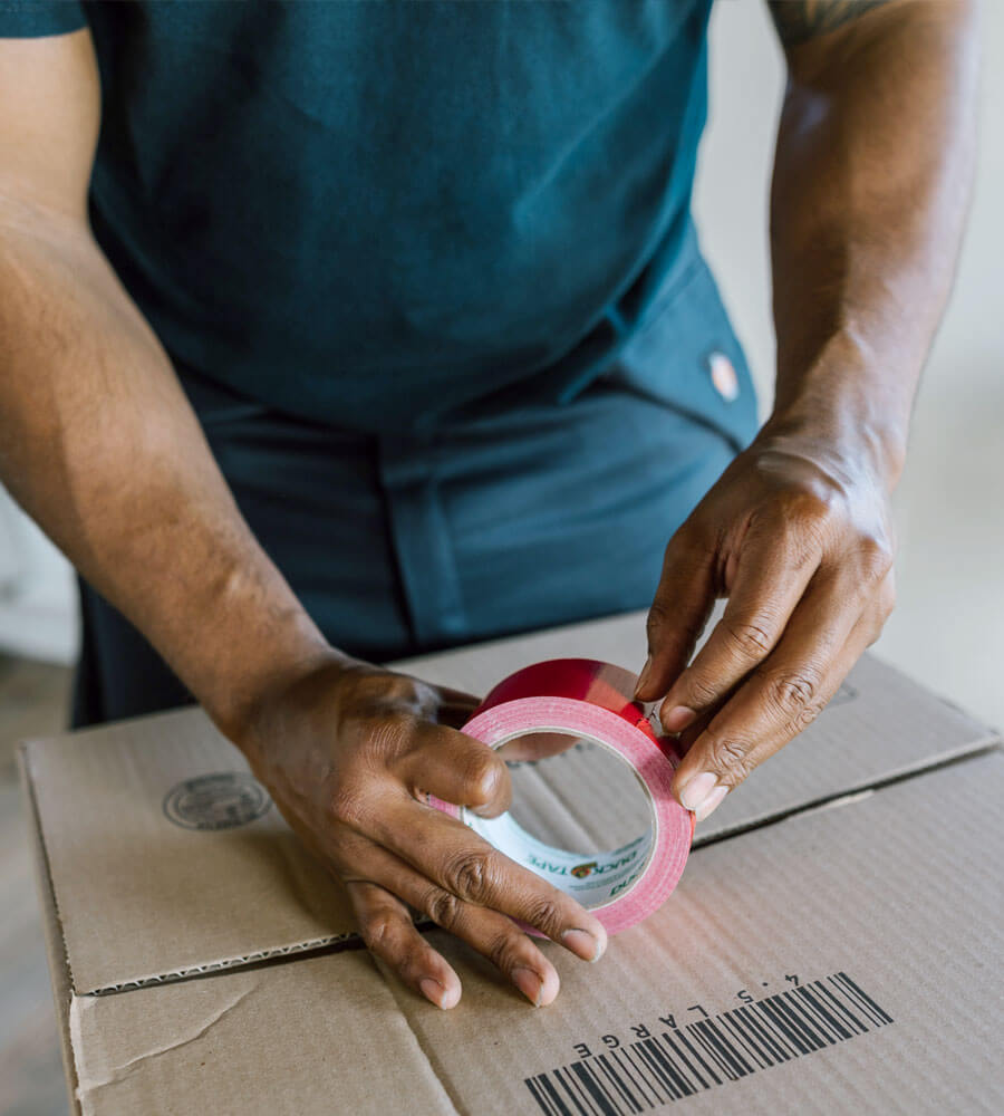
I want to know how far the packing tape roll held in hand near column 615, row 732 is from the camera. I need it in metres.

0.707

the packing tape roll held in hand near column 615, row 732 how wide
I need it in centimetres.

11.8

